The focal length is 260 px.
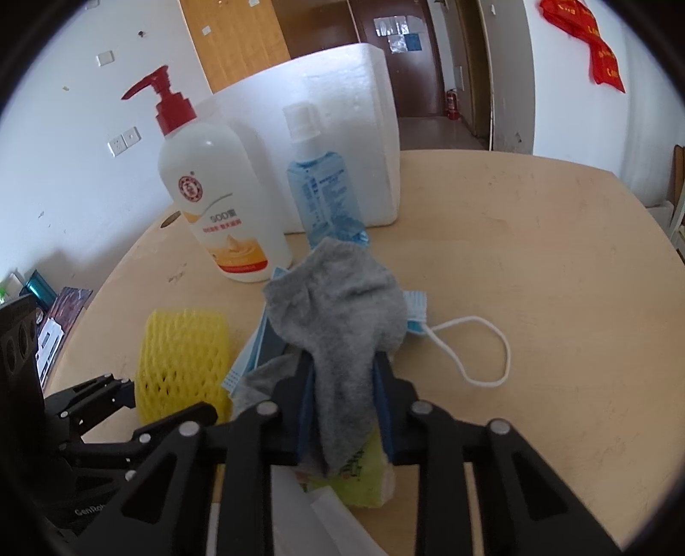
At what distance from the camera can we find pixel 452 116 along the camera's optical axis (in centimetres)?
274.2

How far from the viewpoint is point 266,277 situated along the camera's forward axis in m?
0.219

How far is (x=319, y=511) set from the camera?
8.2cm

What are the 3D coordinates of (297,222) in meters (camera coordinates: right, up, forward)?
(-0.045, 0.066, 0.246)

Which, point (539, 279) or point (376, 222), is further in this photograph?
point (376, 222)

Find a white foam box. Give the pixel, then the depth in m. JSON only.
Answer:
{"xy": [342, 107], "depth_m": 0.151}

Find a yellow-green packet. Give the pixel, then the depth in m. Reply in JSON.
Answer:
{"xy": [364, 478], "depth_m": 0.094}

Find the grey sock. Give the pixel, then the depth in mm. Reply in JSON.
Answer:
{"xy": [342, 316], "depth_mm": 122}

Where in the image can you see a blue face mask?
(253, 355)

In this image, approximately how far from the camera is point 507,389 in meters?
0.118

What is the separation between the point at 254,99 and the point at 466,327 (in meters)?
0.222

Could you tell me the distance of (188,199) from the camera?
0.159m

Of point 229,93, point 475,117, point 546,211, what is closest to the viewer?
point 229,93

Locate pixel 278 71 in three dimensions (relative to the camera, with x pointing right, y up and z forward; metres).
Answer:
(-0.046, 0.156, 0.133)

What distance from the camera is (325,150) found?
15.7 cm

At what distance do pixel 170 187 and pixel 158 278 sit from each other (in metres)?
0.188

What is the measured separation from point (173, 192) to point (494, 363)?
24.9 cm

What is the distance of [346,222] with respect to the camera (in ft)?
0.627

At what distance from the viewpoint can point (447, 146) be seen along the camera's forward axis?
7.044ft

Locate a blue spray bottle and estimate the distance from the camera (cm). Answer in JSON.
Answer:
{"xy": [325, 192], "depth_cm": 16.9}

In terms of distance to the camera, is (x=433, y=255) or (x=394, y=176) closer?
(x=433, y=255)

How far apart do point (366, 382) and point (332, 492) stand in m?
0.053
